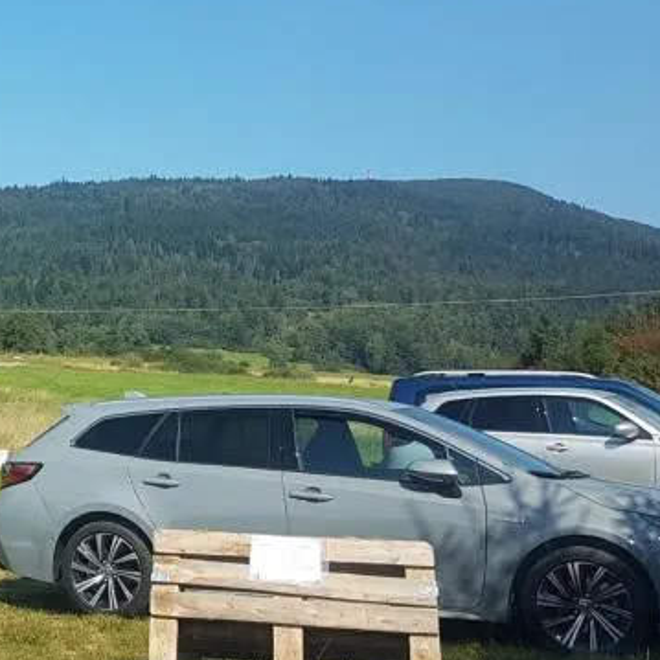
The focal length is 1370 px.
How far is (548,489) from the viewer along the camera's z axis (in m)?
9.08

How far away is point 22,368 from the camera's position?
258ft

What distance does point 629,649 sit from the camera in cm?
870

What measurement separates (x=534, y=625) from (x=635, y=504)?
1.02 m

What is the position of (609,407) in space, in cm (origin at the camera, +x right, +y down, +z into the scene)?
(312, 86, 1557)

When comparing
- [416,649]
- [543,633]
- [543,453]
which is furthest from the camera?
[543,453]

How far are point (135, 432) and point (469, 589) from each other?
278cm

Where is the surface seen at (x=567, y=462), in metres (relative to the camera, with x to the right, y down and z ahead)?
(2.60, 1.45, 15.30)

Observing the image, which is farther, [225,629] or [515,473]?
[515,473]

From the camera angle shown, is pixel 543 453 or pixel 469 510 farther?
pixel 543 453

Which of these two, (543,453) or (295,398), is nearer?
(295,398)

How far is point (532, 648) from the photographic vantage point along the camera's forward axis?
892cm

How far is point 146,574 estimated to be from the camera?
9.81m

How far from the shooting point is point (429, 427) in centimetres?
959

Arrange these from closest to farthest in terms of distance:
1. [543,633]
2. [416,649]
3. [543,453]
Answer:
[416,649], [543,633], [543,453]

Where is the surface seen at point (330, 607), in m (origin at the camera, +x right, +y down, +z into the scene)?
(0.00, 1.48, 7.41)

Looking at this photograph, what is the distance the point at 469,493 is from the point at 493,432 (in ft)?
20.3

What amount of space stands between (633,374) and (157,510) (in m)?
55.2

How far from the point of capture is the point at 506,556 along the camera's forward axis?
8972 millimetres

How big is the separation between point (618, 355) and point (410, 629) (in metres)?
59.7

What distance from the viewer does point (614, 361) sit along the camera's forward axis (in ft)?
211

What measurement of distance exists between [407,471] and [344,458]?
0.50m

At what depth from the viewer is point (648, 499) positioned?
911cm
